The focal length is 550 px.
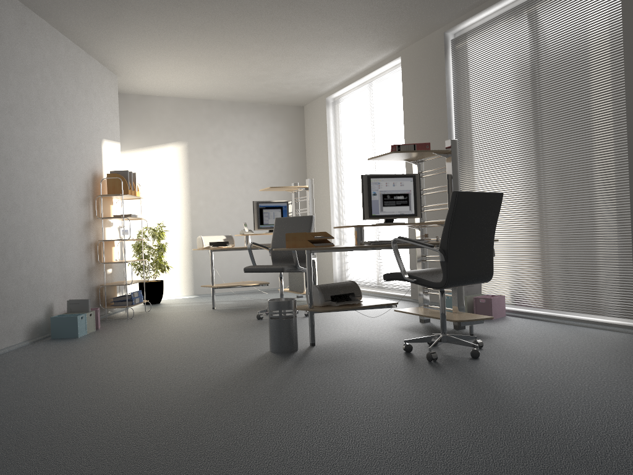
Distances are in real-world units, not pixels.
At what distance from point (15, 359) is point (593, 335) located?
4.26 m

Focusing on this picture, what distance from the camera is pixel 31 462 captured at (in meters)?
2.06

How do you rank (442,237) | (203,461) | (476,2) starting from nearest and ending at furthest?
(203,461) → (442,237) → (476,2)

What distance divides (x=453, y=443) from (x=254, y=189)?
6.94 meters

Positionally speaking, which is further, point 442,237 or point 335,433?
point 442,237

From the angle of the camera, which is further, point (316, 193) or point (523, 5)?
point (316, 193)

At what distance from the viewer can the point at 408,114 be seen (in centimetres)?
645

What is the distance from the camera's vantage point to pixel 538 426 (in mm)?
2218

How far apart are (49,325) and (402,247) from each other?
3.36 meters

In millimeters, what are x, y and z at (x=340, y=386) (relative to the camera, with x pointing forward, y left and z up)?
(2944, -128, -798)

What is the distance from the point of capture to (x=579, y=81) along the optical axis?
14.6 ft

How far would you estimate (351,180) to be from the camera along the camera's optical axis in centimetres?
811

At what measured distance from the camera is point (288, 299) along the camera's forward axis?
4.06 m

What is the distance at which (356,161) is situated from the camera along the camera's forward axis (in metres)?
7.96

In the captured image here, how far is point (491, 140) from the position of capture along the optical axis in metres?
5.36

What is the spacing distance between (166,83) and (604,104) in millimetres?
5434

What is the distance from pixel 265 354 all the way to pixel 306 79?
4.78 metres

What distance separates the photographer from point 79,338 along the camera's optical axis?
4.86m

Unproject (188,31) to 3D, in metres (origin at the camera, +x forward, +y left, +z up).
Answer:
(5.66, 1.32, 2.13)

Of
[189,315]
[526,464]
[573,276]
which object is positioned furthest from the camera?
[189,315]

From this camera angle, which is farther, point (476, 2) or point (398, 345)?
point (476, 2)

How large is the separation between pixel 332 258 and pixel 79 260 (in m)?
3.78

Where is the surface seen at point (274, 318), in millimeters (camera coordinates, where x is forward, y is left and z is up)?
(4034, 312, -598)
